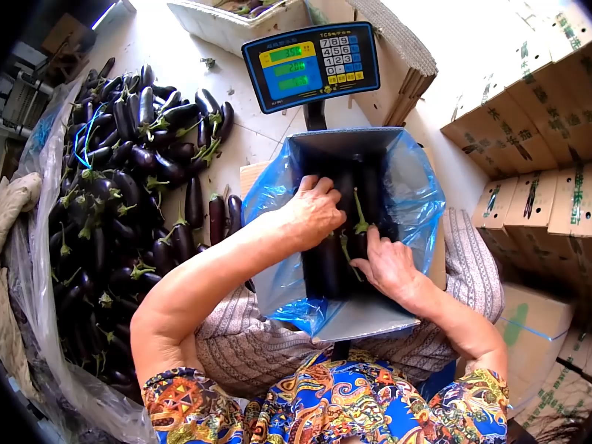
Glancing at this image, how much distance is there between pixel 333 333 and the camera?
310 millimetres

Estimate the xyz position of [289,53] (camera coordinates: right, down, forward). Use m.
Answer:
(-0.017, -0.299, 0.320)

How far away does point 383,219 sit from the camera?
1.301 ft

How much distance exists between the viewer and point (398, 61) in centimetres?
30.1

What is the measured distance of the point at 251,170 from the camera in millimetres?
403

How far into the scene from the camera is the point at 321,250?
408mm

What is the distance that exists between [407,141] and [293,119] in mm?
442

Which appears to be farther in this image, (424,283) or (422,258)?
(422,258)

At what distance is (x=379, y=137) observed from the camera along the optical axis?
1.297ft

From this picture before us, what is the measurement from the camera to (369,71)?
0.35m

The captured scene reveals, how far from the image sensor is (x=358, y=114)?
690 mm

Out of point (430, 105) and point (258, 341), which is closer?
point (258, 341)

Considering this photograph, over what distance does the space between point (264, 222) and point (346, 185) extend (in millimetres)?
208

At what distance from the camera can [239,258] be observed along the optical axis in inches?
9.46

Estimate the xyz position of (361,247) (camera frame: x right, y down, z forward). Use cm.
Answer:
(12.1, 4.8, 41.0)

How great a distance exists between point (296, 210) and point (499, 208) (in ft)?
2.33

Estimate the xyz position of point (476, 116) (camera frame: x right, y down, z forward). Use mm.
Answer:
(535, -324, 463)

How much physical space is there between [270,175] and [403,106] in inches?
13.80

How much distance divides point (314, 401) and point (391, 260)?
0.25 m

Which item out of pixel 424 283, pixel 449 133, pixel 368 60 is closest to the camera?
pixel 424 283

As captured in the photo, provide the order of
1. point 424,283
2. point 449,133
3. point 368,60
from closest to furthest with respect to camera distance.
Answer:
1. point 424,283
2. point 368,60
3. point 449,133

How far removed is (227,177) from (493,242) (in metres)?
0.96

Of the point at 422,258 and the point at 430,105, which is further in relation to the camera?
the point at 430,105
